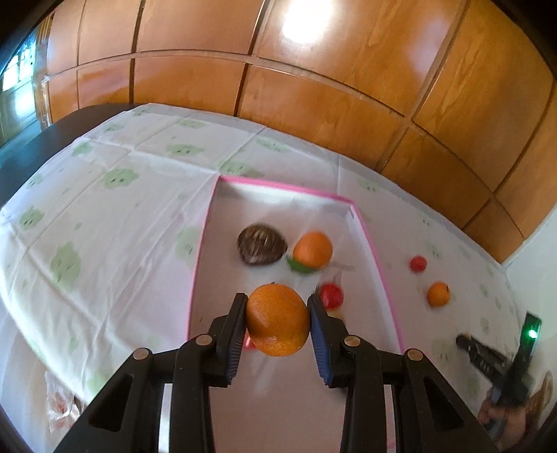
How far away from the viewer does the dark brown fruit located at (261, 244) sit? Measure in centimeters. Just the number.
20.0
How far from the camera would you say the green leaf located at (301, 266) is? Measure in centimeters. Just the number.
20.9
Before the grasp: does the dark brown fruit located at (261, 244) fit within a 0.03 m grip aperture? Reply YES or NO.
NO.
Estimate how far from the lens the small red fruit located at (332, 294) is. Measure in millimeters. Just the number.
190
